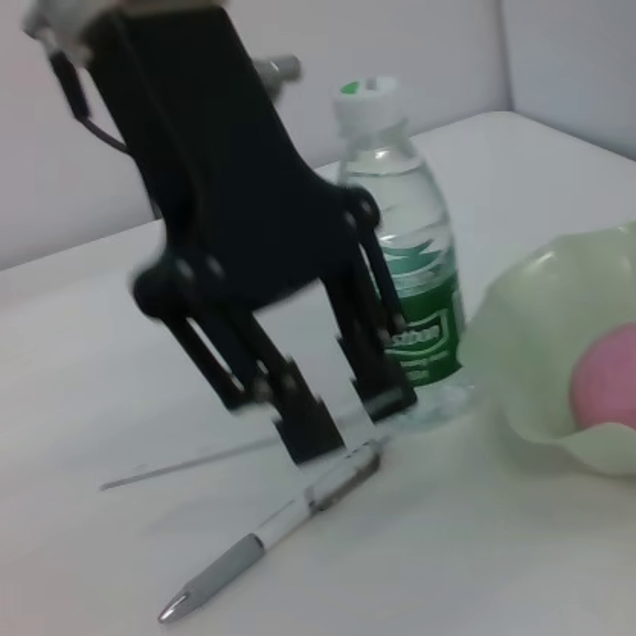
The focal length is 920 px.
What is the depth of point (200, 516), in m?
0.47
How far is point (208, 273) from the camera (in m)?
0.32
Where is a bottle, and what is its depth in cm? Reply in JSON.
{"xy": [385, 163], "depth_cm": 43.4}
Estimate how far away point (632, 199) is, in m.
0.69
